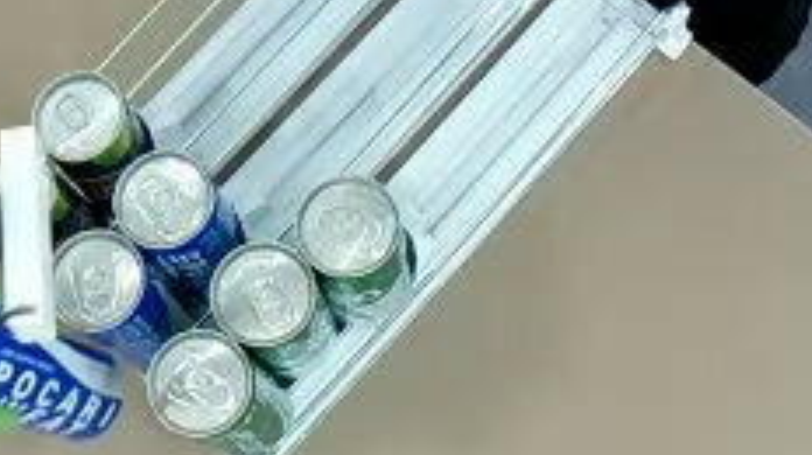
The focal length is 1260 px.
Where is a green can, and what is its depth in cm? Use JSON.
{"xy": [355, 239], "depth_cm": 60.6}
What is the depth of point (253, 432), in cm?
65.2
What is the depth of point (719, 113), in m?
0.739
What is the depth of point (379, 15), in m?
0.790
